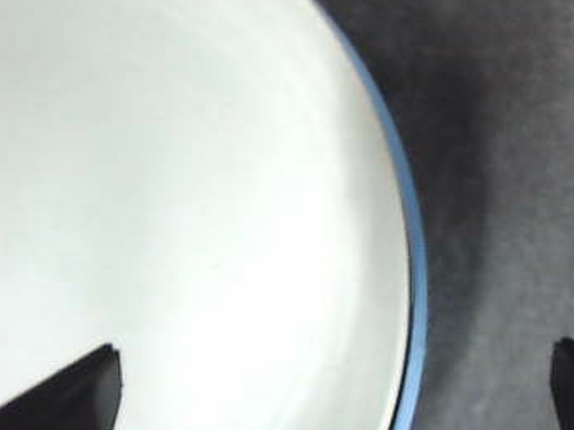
Q: Is the fingertip distance to the blue plate at x=410, y=202 shorter than 2.3 centimeters?
A: no
Q: how much further does the gripper need to advance to be level with the white plate at x=77, y=205
I need it in centimeters. No need to be exact. Just the number.
A: 10
Q: How far left or right should I steer the arm to line up with the white plate at x=77, y=205, in centimeters? No need to be exact. Just the number. Count right as positive.
A: -8
